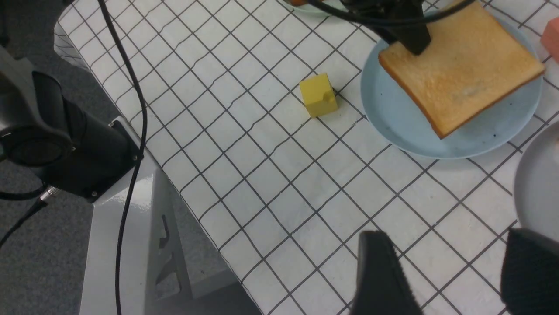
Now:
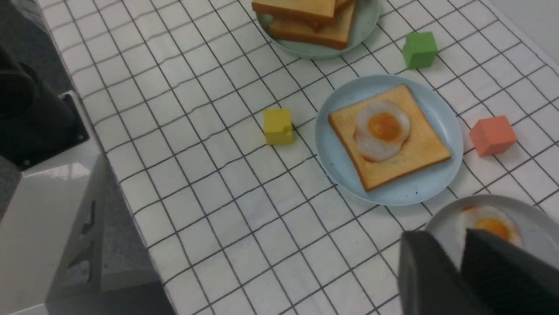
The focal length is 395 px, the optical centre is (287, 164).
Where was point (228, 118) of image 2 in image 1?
[267, 102]
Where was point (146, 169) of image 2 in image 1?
[201, 174]
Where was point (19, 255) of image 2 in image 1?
[110, 280]
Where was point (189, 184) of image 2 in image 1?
[244, 178]
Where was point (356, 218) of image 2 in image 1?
[426, 171]
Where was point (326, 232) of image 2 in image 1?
[394, 194]
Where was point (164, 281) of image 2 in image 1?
[241, 279]
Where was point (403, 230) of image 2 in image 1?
[485, 172]
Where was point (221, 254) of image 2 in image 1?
[290, 240]
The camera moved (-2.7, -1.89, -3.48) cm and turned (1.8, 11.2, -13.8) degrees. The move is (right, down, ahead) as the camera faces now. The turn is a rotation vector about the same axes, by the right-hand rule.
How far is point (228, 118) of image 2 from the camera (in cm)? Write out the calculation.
Match in image 1: (267, 102)
Lens distortion: small
With the camera's turn undone = (267, 102) rotated by (-1.8, -11.2, 13.8) degrees = (203, 101)
Disparity in x = 203 - 228 = -25 px
Pixels from centre = 203 - 287 = -84 px
Depth = (focal length · move right - pixels from centre · move ahead) / disparity = (395 · (-2.7) - (-84) · (-3.48)) / (-25) = (-1066.5 - 292.32) / (-25) = -1358.82 / (-25) = 54.4 cm
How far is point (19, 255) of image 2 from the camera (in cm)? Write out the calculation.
Match in image 1: (110, 280)
Lens distortion: small
With the camera's turn undone = (110, 280) rotated by (-1.8, -11.2, 13.8) degrees = (-23, 247)
Disparity in x = -23 - 19 = -42 px
Pixels from centre = -23 - 287 = -310 px
Depth = (focal length · move right - pixels from centre · move ahead) / disparity = (395 · (-2.7) - (-310) · (-3.48)) / (-42) = (-1066.5 - 1078.8) / (-42) = -2145.3 / (-42) = 51.1 cm
